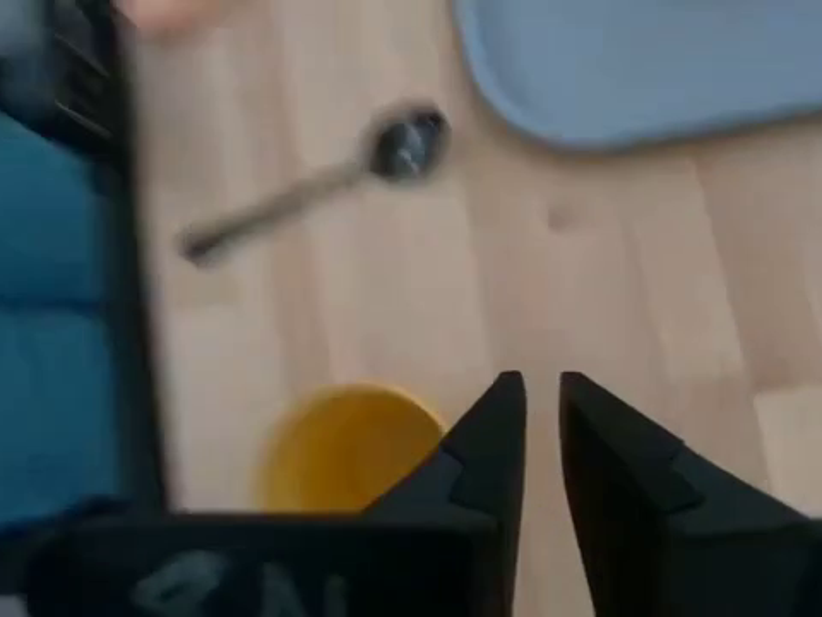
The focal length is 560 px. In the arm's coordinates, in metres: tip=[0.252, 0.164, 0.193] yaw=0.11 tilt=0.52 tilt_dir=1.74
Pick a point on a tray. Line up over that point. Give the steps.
Tray: at (608, 74)
Spot straight below the gripper: (523, 398)
Offset right in the image ≈ 0.052 m
Offset up in the image ≈ 0.196 m
Image right, in the arm's axes = (cos(yaw), sin(yaw)) = (cos(0.11), sin(0.11)) = (0.994, 0.110)
Image up, in the arm's axes = (-sin(yaw), cos(yaw)) = (-0.110, 0.994)
Move = offset right × image right + offset up × image up = 0.052 × (0.994, 0.110) + 0.196 × (-0.110, 0.994) = (0.030, 0.201) m
Target = tip + move = (0.252, 0.164) + (0.030, 0.201) = (0.282, 0.365) m
Length of the move = √(0.030² + 0.201²) = 0.203 m
Already lined up (within 0.02 m)? 0.203 ≥ 0.02, so no
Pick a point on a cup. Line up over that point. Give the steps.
Cup: at (362, 434)
Spot straight below the gripper: (523, 398)
Offset right in the image ≈ -0.077 m
Offset up in the image ≈ -0.018 m
Image right, in the arm's axes = (cos(yaw), sin(yaw)) = (cos(0.11), sin(0.11)) = (0.994, 0.110)
Image up, in the arm's axes = (-sin(yaw), cos(yaw)) = (-0.110, 0.994)
Move = offset right × image right + offset up × image up = -0.077 × (0.994, 0.110) + (-0.018) × (-0.110, 0.994) = (-0.075, -0.026) m
Target = tip + move = (0.252, 0.164) + (-0.075, -0.026) = (0.177, 0.138) m
Length of the move = √((-0.075)² + (-0.026)²) = 0.079 m
Already lined up (within 0.02 m)? 0.079 ≥ 0.02, so no
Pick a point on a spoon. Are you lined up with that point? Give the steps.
Spoon: at (403, 148)
Spot straight below the gripper: (523, 398)
Offset right in the image ≈ -0.071 m
Offset up in the image ≈ 0.145 m
Image right, in the arm's axes = (cos(yaw), sin(yaw)) = (cos(0.11), sin(0.11)) = (0.994, 0.110)
Image up, in the arm's axes = (-sin(yaw), cos(yaw)) = (-0.110, 0.994)
Move = offset right × image right + offset up × image up = -0.071 × (0.994, 0.110) + 0.145 × (-0.110, 0.994) = (-0.087, 0.136) m
Target = tip + move = (0.252, 0.164) + (-0.087, 0.136) = (0.165, 0.300) m
Length of the move = √((-0.087)² + 0.136²) = 0.161 m
Lined up (within 0.02 m)? 0.161 ≥ 0.02, so no
